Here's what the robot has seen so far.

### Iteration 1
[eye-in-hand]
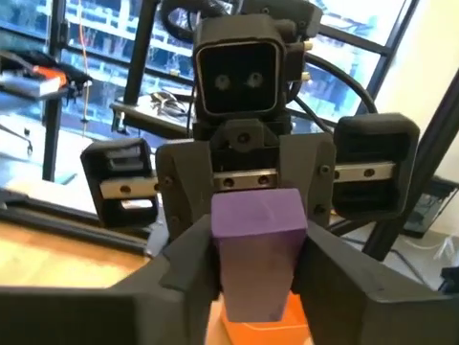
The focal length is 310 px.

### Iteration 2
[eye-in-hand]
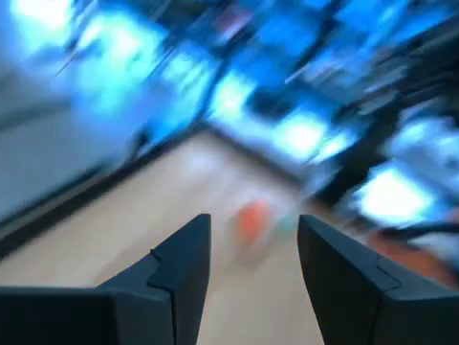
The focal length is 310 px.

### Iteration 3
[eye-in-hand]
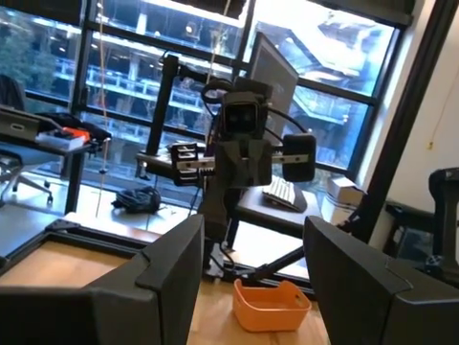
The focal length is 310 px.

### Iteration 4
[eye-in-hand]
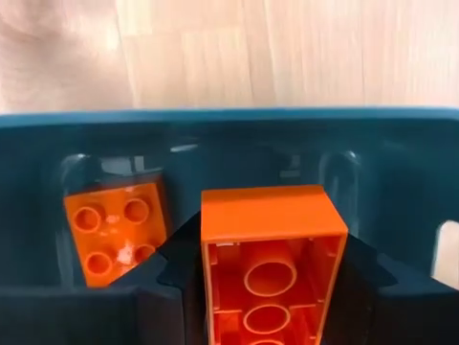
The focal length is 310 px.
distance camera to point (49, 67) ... 0.12 m
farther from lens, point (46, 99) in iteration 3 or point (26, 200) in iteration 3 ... point (46, 99) in iteration 3
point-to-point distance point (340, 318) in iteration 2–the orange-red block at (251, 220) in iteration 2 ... 0.53 m
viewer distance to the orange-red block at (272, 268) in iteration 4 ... 0.08 m
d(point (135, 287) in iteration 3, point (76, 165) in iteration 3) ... 2.39 m
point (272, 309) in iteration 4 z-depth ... 0.08 m
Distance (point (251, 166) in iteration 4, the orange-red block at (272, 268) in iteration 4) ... 0.07 m
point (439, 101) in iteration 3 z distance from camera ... 2.97 m
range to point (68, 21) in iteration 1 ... 3.06 m
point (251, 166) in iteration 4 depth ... 0.14 m
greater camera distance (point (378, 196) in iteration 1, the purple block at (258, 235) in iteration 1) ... point (378, 196) in iteration 1
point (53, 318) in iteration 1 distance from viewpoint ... 0.03 m
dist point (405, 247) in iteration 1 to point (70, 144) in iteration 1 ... 3.41 m
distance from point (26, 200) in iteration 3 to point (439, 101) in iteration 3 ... 4.02 m
